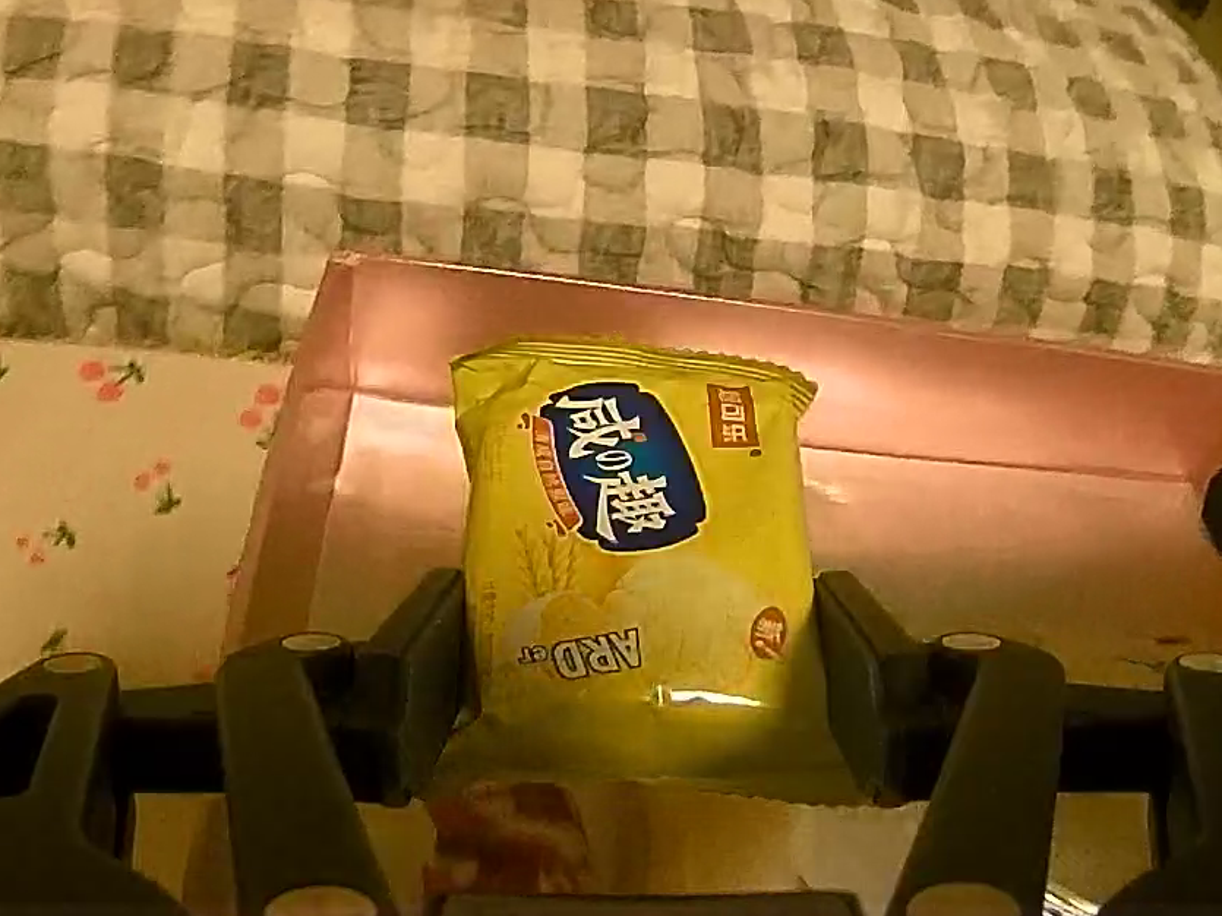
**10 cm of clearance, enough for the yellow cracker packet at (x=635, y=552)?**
Yes

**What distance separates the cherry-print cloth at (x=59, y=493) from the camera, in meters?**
That's 0.226 m.

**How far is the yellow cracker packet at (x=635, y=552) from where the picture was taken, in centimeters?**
About 14.8 cm from the camera.

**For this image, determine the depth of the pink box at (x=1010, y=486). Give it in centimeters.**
I'd estimate 28.4 cm.

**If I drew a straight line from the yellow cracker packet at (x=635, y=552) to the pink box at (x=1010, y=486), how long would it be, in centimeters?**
Best guess: 17.0 cm.

